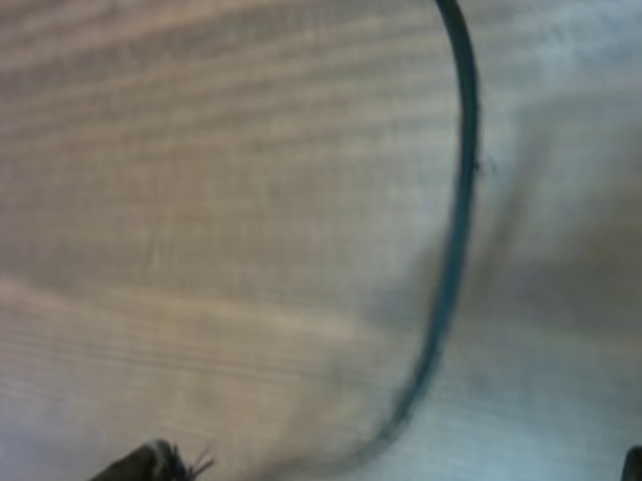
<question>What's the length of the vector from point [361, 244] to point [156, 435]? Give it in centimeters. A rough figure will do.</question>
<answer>12 cm</answer>
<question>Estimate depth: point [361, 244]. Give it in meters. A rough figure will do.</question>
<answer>0.18 m</answer>
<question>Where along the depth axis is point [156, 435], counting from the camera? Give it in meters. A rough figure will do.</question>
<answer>0.24 m</answer>
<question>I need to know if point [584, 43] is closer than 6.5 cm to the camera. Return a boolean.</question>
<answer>False</answer>
